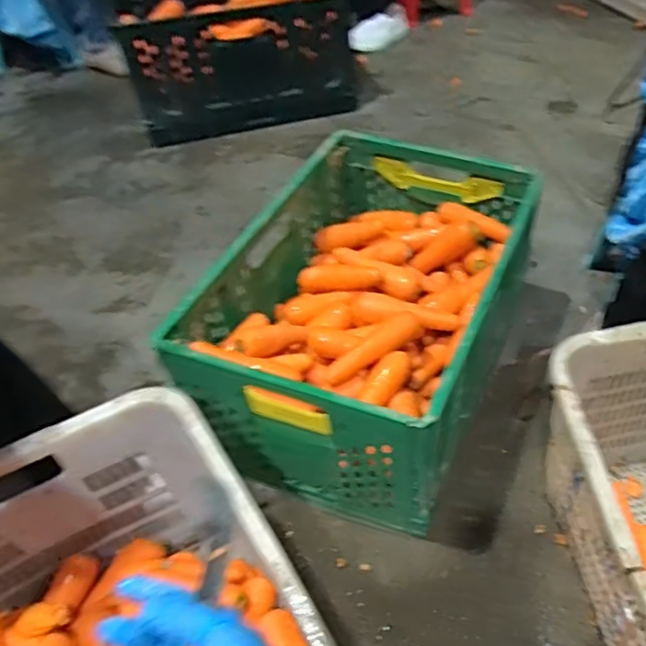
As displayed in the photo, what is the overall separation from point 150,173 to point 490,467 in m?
1.25

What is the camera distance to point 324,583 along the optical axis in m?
0.85

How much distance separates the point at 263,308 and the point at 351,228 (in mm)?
227

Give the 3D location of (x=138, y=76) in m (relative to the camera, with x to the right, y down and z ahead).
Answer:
(-0.460, -0.619, 1.776)

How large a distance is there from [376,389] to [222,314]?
0.29 meters

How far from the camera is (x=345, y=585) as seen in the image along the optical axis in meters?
0.84

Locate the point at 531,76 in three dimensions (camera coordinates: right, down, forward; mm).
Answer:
(704, -806, 2050)

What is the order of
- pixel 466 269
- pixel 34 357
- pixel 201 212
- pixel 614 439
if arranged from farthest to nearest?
pixel 201 212 > pixel 34 357 > pixel 466 269 > pixel 614 439

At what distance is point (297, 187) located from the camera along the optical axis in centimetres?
108.3

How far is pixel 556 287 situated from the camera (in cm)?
127.9

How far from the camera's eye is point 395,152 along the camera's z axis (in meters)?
1.17

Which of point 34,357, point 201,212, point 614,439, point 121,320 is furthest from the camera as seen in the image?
point 201,212

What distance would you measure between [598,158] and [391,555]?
137.2 centimetres

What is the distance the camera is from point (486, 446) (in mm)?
973

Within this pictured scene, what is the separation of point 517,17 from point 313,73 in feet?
3.29

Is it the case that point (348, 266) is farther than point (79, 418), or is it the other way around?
point (348, 266)

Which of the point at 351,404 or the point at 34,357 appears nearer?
the point at 351,404

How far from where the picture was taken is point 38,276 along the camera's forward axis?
1.52 meters

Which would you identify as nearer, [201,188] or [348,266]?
[348,266]

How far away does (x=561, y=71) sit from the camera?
2021 millimetres

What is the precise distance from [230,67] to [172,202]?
0.42 m

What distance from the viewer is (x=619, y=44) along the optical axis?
2.06 meters

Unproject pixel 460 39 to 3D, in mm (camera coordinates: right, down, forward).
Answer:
(511, -1000, 2277)
